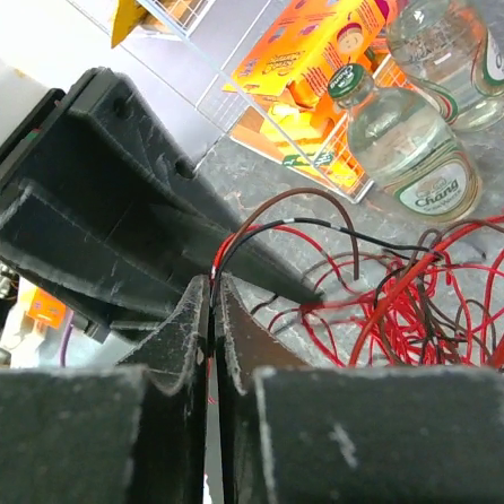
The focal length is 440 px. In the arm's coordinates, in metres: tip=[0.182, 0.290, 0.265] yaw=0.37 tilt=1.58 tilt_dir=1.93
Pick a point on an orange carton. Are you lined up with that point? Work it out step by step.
Orange carton: at (330, 23)
Going straight down, the gripper lands at: (483, 435)
Gap right in the picture ≈ 0.043 m, ignoring height (the point only appears left of the landing spot because of the viewpoint)
Gap up in the picture ≈ 0.294 m
Picture right, in the arm's axes = (cos(yaw), sin(yaw)) = (cos(0.37), sin(0.37)) = (0.932, 0.362)
Picture up, in the arm's axes = (-sin(yaw), cos(yaw)) = (-0.362, 0.932)
Move = gap right × picture right + gap up × picture up = 0.043 × (0.932, 0.362) + 0.294 × (-0.362, 0.932) = (-0.066, 0.290) m
New position = tip + move = (0.182, 0.290) + (-0.066, 0.290) = (0.116, 0.580) m
Length of the move = √((-0.066)² + 0.290²) = 0.297 m
Lined up (within 0.02 m)? 0.297 ≥ 0.02, so no
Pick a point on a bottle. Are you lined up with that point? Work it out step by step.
Bottle: at (441, 43)
Going straight down, the gripper lands at: (483, 435)
Gap right in the picture ≈ 0.101 m, ignoring height (the point only appears left of the landing spot because of the viewpoint)
Gap up in the picture ≈ 0.230 m
Picture right, in the arm's axes = (cos(yaw), sin(yaw)) = (cos(0.37), sin(0.37)) = (0.932, 0.362)
Picture up, in the arm's axes = (-sin(yaw), cos(yaw)) = (-0.362, 0.932)
Move = gap right × picture right + gap up × picture up = 0.101 × (0.932, 0.362) + 0.230 × (-0.362, 0.932) = (0.011, 0.251) m
New position = tip + move = (0.182, 0.290) + (0.011, 0.251) = (0.193, 0.541) m
Length of the move = √(0.011² + 0.251²) = 0.251 m
Lined up (within 0.02 m)? 0.251 ≥ 0.02, so no
